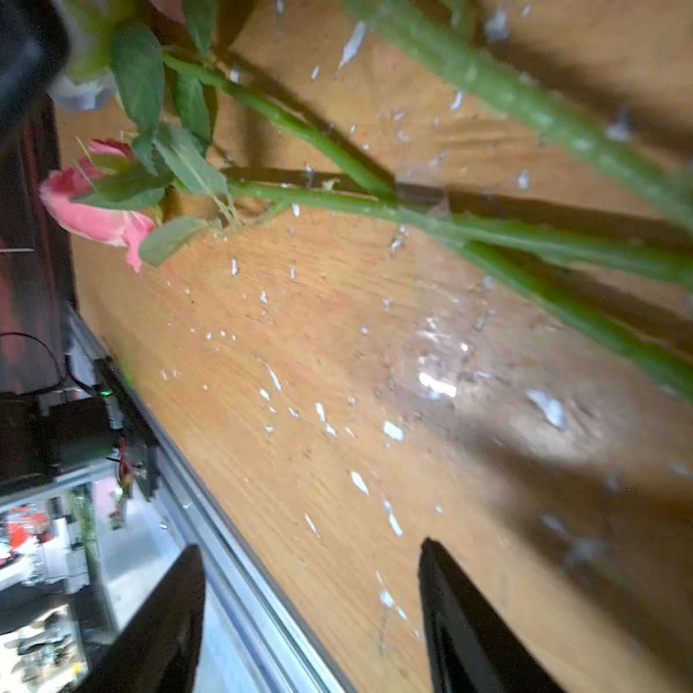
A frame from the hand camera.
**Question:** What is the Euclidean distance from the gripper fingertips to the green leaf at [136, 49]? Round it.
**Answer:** about 9in

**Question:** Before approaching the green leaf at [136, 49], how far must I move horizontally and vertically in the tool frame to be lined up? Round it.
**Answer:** 3in left; 5in up

